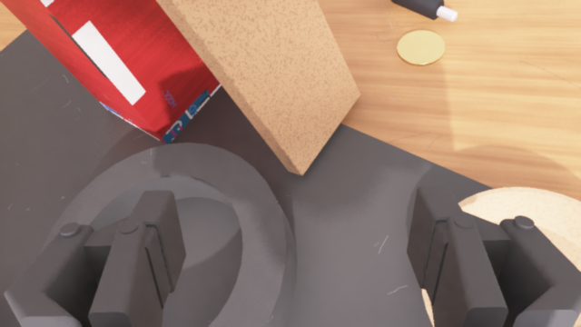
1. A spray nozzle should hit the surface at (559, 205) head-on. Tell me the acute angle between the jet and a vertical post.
73 deg.
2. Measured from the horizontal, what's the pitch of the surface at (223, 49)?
70 deg.
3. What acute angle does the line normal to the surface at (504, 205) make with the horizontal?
26 deg.
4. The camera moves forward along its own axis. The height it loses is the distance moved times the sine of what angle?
58 deg.
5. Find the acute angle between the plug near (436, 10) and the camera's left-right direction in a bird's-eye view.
45 deg.
